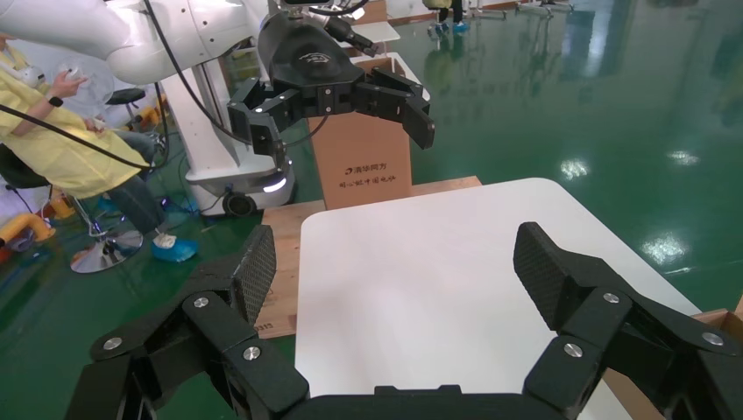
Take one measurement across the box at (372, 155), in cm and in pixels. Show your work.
Physical size ≈ 35.9 cm
Opposite edges: (317, 165), (409, 150)
Size in pixels = √((409 − 317)² + (165 − 150)²) = 93 px
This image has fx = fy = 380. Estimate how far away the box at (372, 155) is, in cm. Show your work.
Depth = focal length × physical size / size in pixels = 380 × 35.9 / 93 = 146.7 cm
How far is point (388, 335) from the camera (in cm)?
53.2
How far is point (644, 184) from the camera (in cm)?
192.4
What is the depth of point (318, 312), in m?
0.571
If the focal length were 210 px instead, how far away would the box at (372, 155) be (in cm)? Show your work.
Depth = focal length × physical size / size in pixels = 210 × 35.9 / 93 = 81.1 cm
